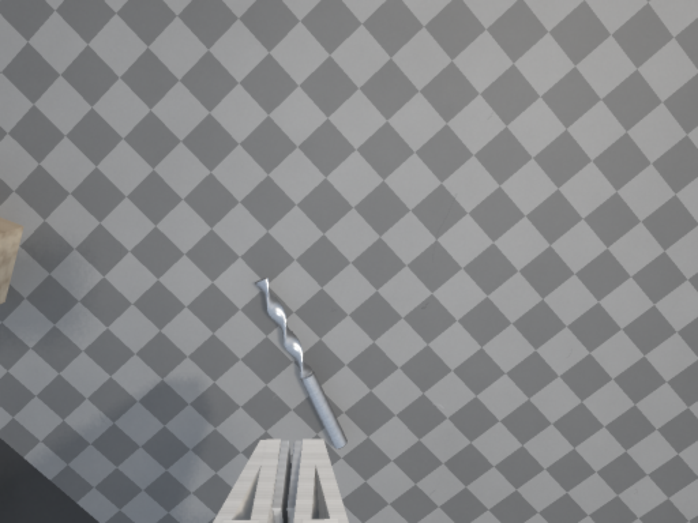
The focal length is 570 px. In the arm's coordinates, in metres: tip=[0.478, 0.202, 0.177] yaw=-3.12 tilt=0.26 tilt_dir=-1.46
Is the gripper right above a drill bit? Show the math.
Drill bit: at (306, 369)
Where the gripper would land: (324, 314)
Offset right in the image ≈ -0.007 m
Offset up in the image ≈ -0.021 m
Image right, in the arm's axes = (cos(yaw), sin(yaw)) = (cos(-3.12), sin(-3.12)) = (-1.000, -0.022)
Image up, in the arm's axes = (-sin(yaw), cos(yaw)) = (0.022, -1.000)
Move = offset right * image right + offset up * image up = -0.007 * (-1.000, -0.022) + (-0.021) * (0.022, -1.000) = (0.007, 0.021) m
Target = tip + move = (0.478, 0.202) + (0.007, 0.021) = (0.485, 0.223) m
Distance to move = sqrt(0.007^2 + 0.021^2) = 0.022 m
Lined up (within 0.02 m)? 0.022 >= 0.02, so no
